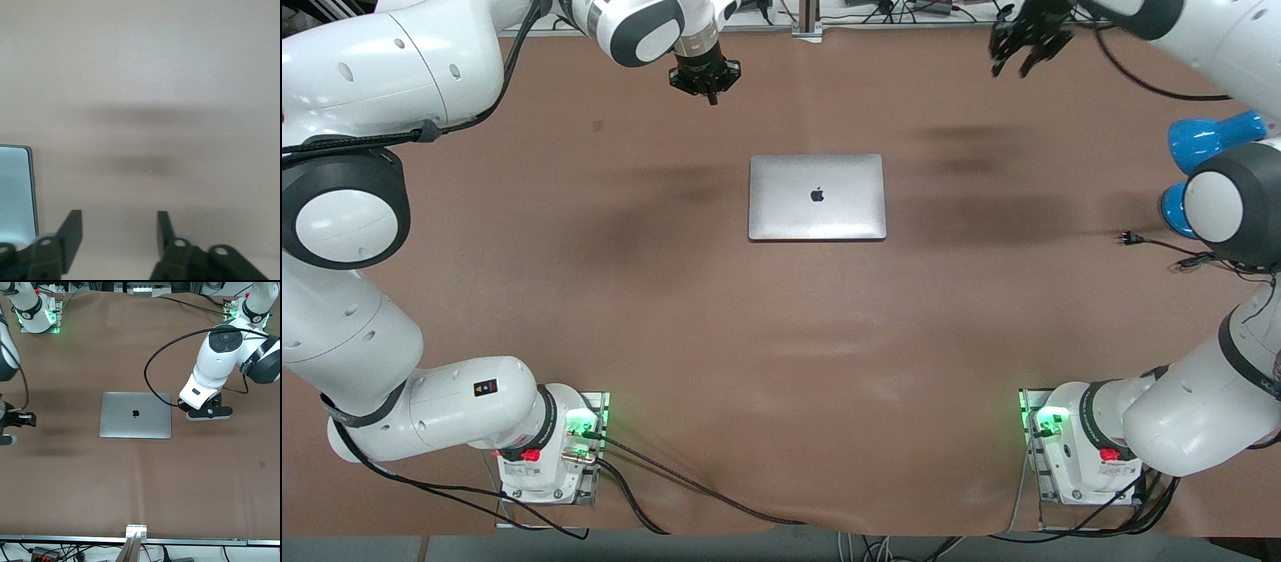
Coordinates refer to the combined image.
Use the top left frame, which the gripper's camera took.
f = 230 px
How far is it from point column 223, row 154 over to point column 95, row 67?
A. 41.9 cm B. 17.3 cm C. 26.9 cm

C

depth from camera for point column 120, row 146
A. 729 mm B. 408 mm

B

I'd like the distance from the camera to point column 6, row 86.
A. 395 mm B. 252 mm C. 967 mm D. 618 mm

A

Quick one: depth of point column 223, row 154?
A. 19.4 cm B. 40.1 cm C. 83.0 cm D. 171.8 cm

B

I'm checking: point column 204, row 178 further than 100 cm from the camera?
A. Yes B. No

B

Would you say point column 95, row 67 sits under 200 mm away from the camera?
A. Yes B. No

B

